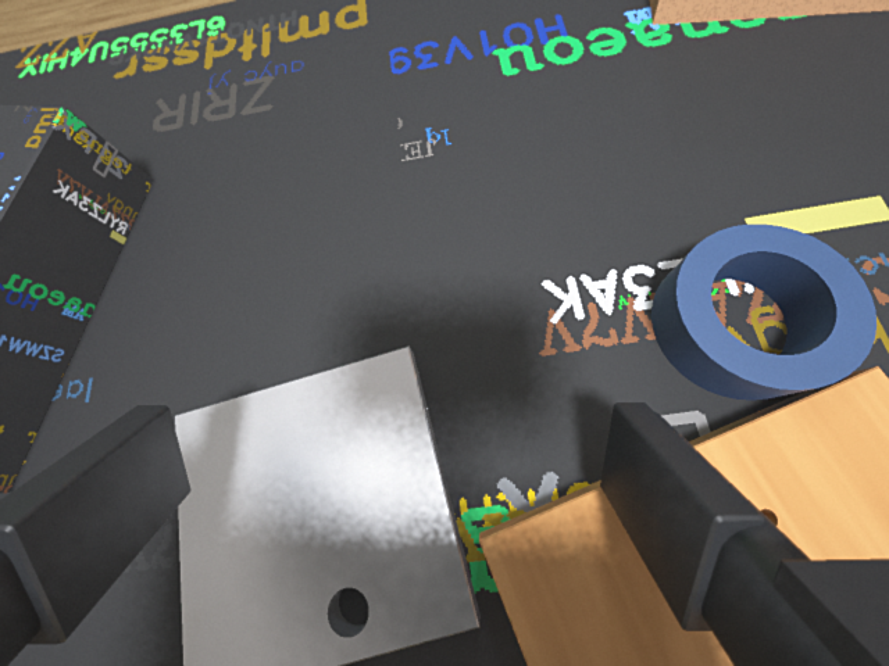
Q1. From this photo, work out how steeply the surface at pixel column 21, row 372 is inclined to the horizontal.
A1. 90 degrees

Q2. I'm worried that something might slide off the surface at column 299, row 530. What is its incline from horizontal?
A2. 0 degrees

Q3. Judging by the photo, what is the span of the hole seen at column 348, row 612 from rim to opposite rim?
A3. 1.2 cm

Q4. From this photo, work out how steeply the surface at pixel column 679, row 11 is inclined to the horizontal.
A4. 69 degrees

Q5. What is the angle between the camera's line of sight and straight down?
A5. 19 degrees

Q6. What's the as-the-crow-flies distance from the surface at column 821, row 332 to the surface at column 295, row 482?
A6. 16.1 cm

